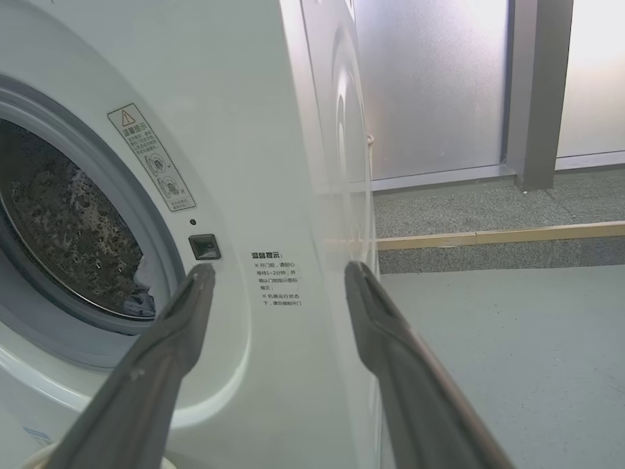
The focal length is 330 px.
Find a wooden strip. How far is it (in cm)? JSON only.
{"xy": [609, 230], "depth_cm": 67.9}
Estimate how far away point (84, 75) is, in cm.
20.8
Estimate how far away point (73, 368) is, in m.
0.406
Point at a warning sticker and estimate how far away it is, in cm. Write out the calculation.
Location: (126, 118)
Opposite edges: (120, 109), (186, 208)
Apparent size = sqrt((186 - 120)^2 + (208 - 109)^2) = 119 px
Physical size: about 7.7 cm
Distance = focal length * physical size / apparent size = 330 * 7.7 / 119 = 21.4 cm
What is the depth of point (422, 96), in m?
0.925
